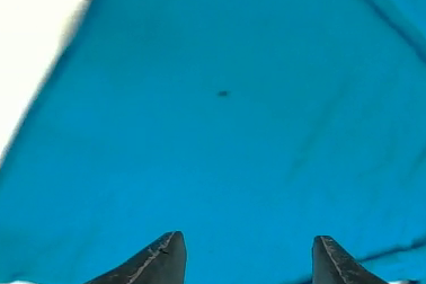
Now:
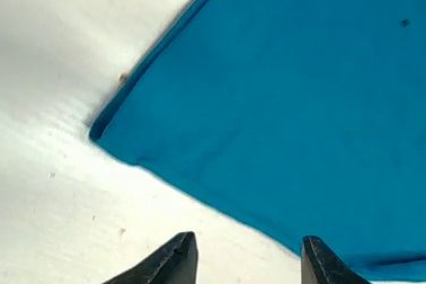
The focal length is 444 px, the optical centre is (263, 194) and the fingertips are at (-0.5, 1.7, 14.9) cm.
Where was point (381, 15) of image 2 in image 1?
[196, 93]
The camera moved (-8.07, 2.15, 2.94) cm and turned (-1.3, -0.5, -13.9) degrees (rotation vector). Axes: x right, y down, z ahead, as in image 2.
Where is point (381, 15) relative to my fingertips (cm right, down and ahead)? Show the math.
In image 1: (196, 93)
Lens distortion: small
Without the rotation = (196, 93) rotated by (1.3, 0.5, 13.9) degrees = (227, 70)
Shift in x = 227 - 381 = -154 px
Pixels from centre = 227 - 263 = -36 px
Depth = (focal length × move right - pixels from centre × move ahead) / shift = (444 × (-8.07) - (-36) × 2.94) / (-154) = (-3583.08 - (-105.84)) / (-154) = -3477.24 / (-154) = 22.6 cm
Right of the camera = (x - centre x) × depth / focal length = (381 - 263) × 22.6 / 444 = 6.0 cm
Down from the camera = (y - centre y) × depth / focal length = (15 - 194) × 22.6 / 444 = -9.1 cm
From the fingertips = (right, down, depth) - fingertips = (6.0, -9.1, 22.6) - (-0.5, 1.7, 14.9) = (6.5, -10.8, 7.7) cm
Between the fingers? no
